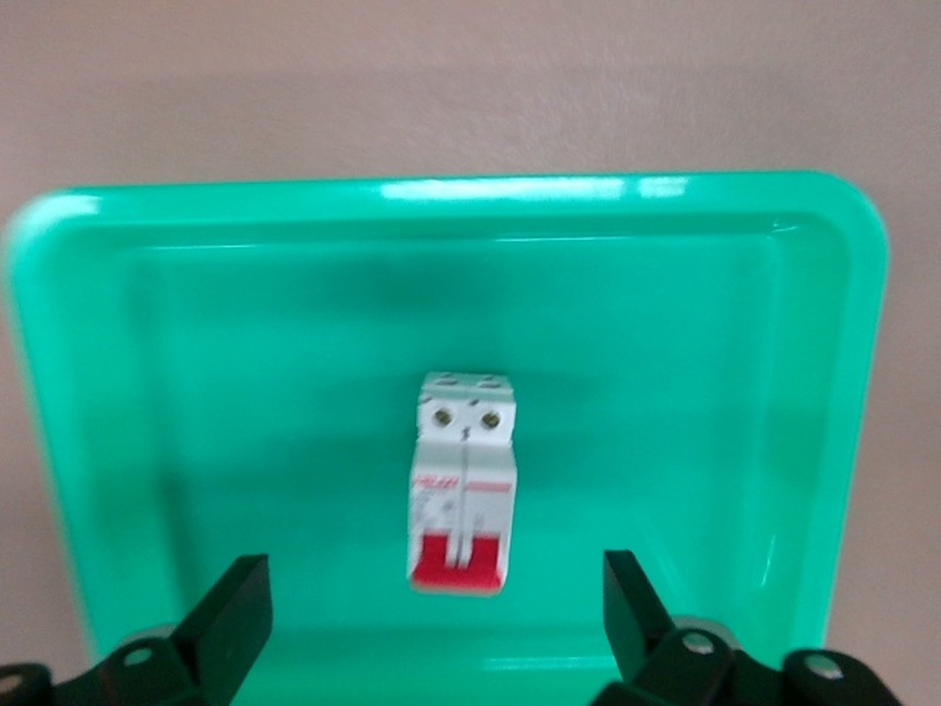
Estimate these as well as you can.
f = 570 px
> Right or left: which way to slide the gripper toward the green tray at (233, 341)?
left
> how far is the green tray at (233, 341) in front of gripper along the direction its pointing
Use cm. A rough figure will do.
~9 cm
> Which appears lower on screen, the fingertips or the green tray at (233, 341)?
the fingertips
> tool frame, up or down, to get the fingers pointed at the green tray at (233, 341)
up
